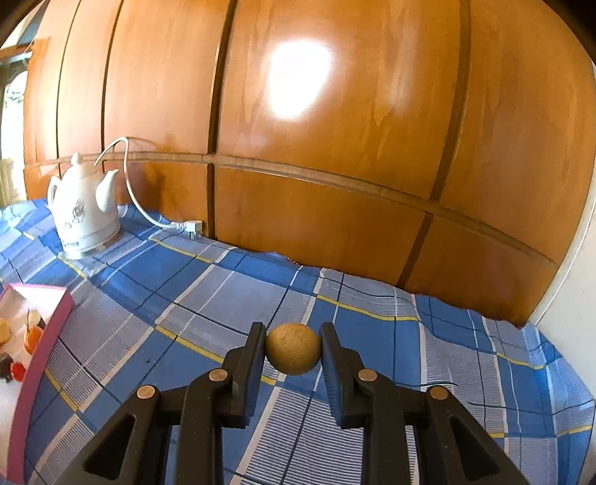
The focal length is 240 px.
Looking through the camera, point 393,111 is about 297 mm away.
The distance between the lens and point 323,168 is 365 mm.
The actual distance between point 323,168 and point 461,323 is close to 357 mm.
